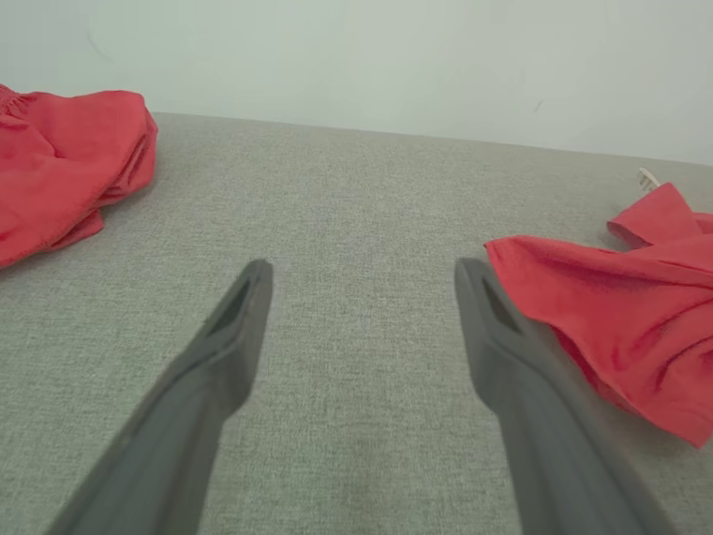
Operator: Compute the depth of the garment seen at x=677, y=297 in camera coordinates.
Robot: 0.227 m.
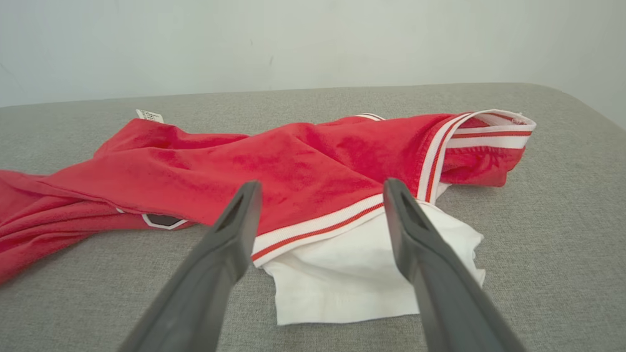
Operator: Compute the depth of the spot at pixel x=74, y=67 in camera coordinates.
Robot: 0.642 m.
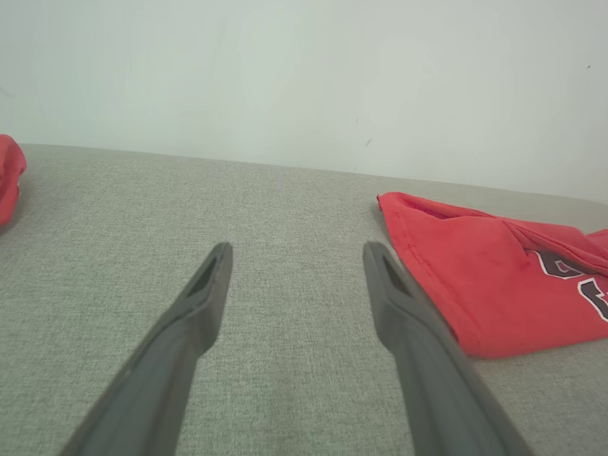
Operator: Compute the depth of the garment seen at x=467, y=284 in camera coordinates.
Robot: 0.228 m.
